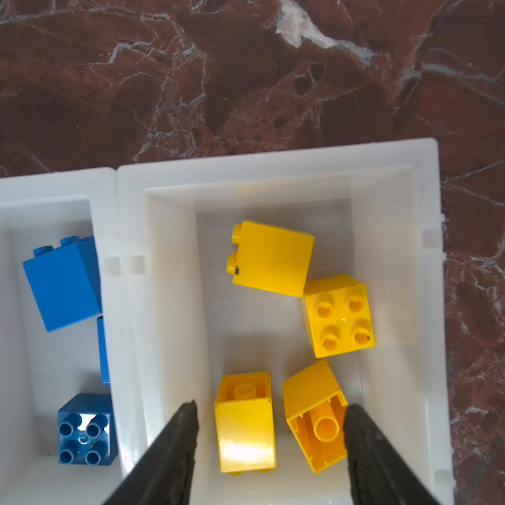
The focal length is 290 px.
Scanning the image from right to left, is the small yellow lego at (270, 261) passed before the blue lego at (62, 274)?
Yes.
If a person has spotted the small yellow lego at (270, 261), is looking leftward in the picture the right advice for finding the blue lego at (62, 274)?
Yes.
